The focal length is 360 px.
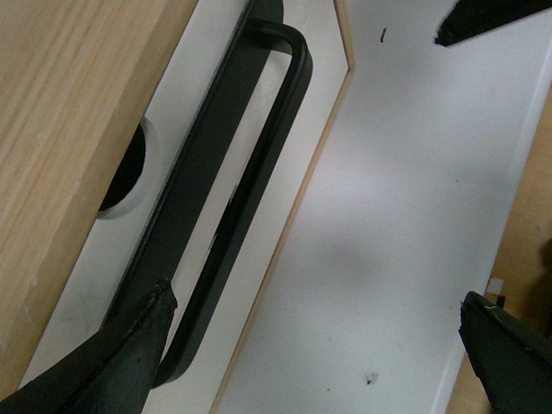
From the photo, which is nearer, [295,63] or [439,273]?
[295,63]

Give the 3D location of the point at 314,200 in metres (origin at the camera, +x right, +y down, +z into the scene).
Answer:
(0.034, -0.005, 0.313)

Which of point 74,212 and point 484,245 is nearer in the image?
point 74,212

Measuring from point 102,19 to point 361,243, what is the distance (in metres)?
0.231

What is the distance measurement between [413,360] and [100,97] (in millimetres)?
259

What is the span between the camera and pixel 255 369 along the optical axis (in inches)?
11.58

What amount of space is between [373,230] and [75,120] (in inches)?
9.07

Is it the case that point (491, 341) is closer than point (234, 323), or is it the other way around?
point (491, 341)

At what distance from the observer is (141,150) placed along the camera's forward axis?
0.449 feet

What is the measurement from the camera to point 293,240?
311mm

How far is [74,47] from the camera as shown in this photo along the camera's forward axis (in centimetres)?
13.0

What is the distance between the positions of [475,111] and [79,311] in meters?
0.307

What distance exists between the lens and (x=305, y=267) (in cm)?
30.2

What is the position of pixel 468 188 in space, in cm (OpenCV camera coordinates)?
(15.0, -1.5, 27.7)

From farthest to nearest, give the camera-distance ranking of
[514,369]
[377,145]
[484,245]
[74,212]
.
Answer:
[377,145], [484,245], [74,212], [514,369]

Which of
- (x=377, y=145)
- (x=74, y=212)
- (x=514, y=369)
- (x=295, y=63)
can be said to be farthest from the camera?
(x=377, y=145)

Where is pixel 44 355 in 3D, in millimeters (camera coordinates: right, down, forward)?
(-76, 49, 117)

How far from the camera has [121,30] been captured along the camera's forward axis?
0.124 m

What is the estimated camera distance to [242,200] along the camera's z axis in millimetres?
150

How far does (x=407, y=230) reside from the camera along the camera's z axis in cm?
28.4

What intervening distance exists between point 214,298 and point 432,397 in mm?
194

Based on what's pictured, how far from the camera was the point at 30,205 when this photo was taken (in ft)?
0.394

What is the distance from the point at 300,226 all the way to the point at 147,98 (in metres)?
0.206
